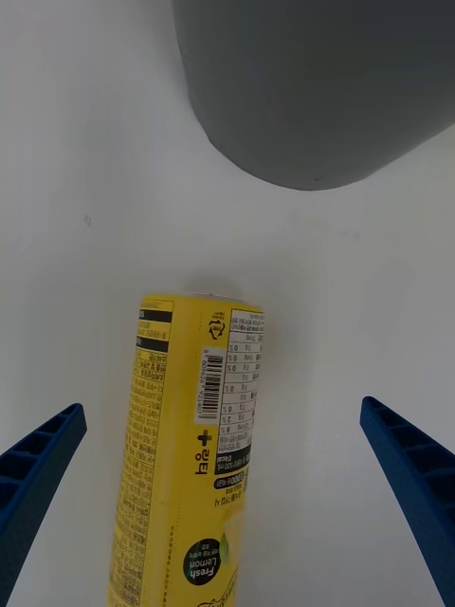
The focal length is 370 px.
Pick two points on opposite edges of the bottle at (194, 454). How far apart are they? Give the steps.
Real span ≈ 6.0 cm
Edges: (124, 447), (249, 461)
Span in pixels = √((249 − 124)² + (461 − 447)²) = 126 px
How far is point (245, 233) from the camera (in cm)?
23.2
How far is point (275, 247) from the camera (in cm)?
23.3
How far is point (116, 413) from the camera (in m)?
0.216
